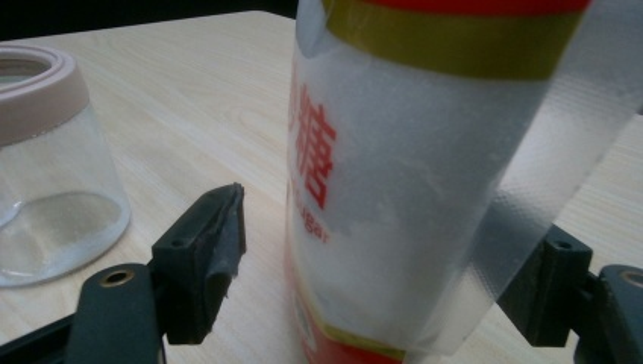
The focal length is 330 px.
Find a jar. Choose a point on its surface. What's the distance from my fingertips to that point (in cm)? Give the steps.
Where the fingertips would meet: at (347, 201), depth ≈ 11.2 cm
Jar: at (46, 160), depth ≈ 13.6 cm
Ahead = object depth − fingertip depth = 13.6 − 11.2 = 2.4 cm
Right of the fingertips ≈ -12.3 cm
Down from the fingertips ≈ -1.6 cm
Total distance = √(ahead² + right² + down²) = √(2.4² + (-12.3)² + (-1.6)²) = 12.6 cm
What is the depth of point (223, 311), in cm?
15.7
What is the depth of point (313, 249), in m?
0.084
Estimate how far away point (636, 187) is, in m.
0.259
